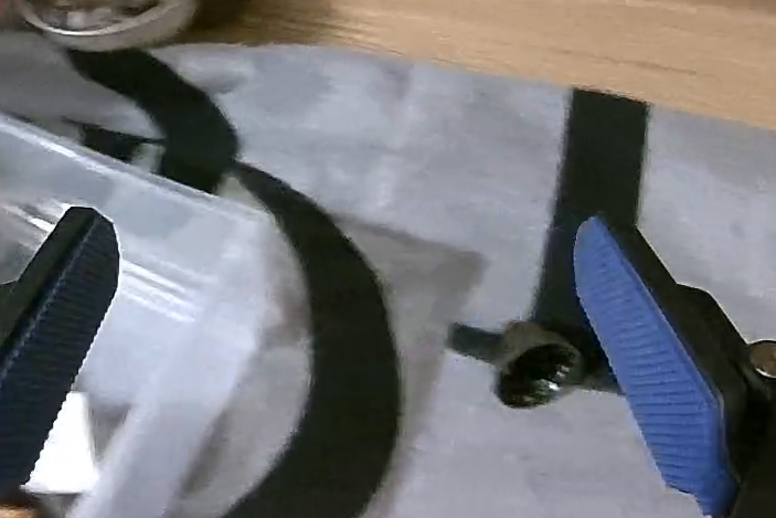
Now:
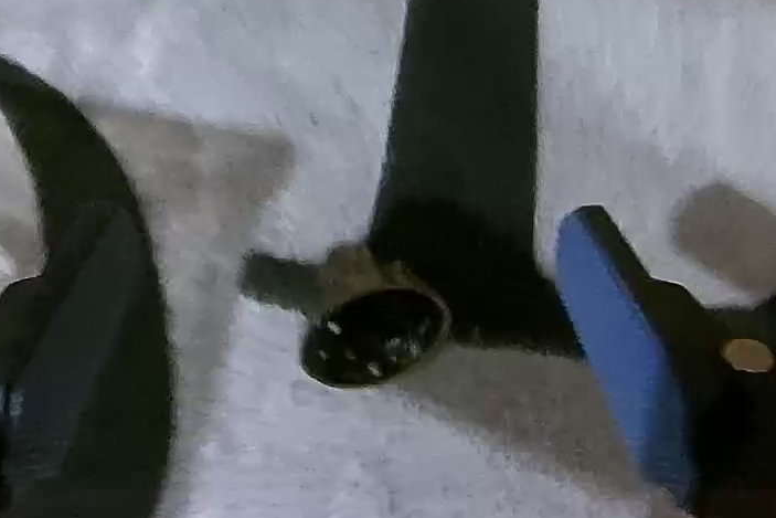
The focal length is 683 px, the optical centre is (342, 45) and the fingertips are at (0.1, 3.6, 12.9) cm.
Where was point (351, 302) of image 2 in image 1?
[519, 356]
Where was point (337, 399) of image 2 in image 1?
[505, 415]
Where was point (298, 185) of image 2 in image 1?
[485, 282]
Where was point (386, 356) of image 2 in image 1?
[536, 390]
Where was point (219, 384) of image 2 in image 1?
[429, 404]
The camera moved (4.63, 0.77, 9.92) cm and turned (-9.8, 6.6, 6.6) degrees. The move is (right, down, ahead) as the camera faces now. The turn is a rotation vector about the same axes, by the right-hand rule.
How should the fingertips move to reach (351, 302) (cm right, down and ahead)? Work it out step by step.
Match in image 1: (519, 356)
Lens distortion: too large to triangulate
Estimated depth: about 13.6 cm
Right of the camera: about 0.2 cm
Down from the camera: about 5.4 cm
From the fingertips = (right, down, depth) - fingertips = (0.2, 5.4, 13.6) - (0.1, 3.6, 12.9) = (0.1, 1.8, 0.7) cm
Between the fingers? no
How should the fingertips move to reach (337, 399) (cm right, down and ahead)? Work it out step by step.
Match in image 1: (505, 415)
Lens distortion: too large to triangulate
Estimated depth: about 13.9 cm
Right of the camera: about -0.1 cm
Down from the camera: about 8.0 cm
From the fingertips = (right, down, depth) - fingertips = (-0.1, 8.0, 13.9) - (0.1, 3.6, 12.9) = (-0.2, 4.4, 1.0) cm
Between the fingers? no
